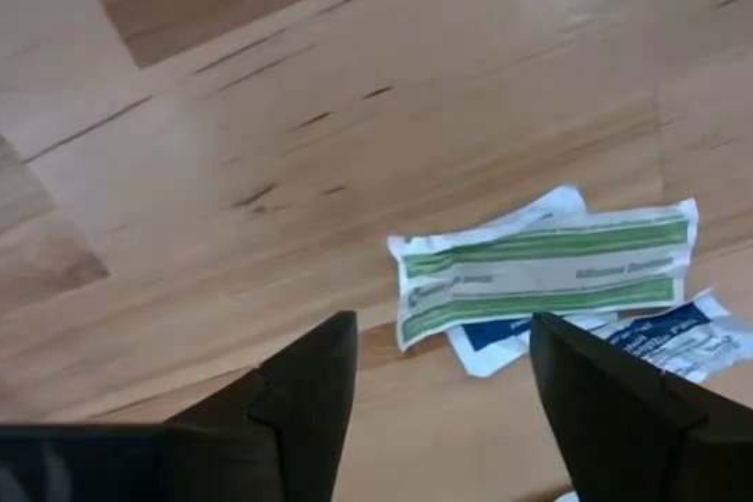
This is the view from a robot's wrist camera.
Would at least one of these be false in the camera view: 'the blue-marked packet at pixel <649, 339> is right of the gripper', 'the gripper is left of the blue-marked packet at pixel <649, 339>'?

no

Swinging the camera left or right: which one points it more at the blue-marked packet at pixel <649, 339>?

right

